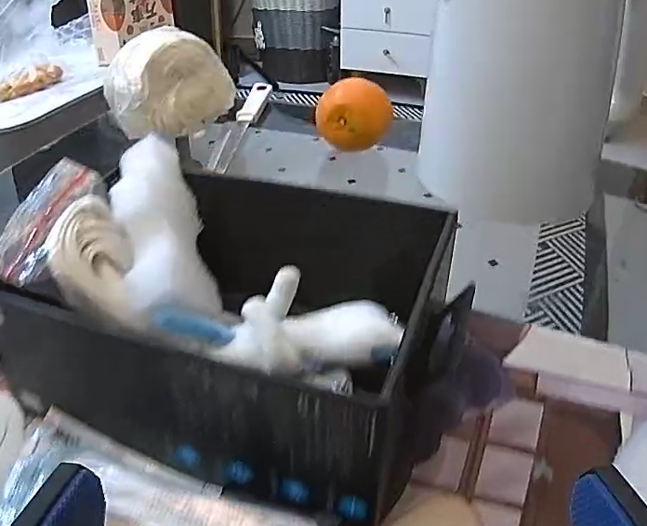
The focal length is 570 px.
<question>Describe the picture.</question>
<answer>An open black box holding white items sits in a room with a patterned tile floor, with an orange fruit and a roll of pale material seen above it and a white column behind.</answer>
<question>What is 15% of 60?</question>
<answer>It's 9.</answer>
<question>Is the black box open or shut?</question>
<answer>The black box is open at the top.</answer>
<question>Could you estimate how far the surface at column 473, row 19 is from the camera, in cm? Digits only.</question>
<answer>34.2</answer>
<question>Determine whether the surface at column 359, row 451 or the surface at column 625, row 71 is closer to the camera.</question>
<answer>surface at column 359, row 451</answer>
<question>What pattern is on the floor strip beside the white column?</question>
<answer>It has a black and white geometric pattern of angled stripes.</answer>
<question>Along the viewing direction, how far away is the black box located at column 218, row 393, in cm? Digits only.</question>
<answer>17.2</answer>
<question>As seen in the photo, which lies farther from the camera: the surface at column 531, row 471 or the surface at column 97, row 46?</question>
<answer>surface at column 97, row 46</answer>
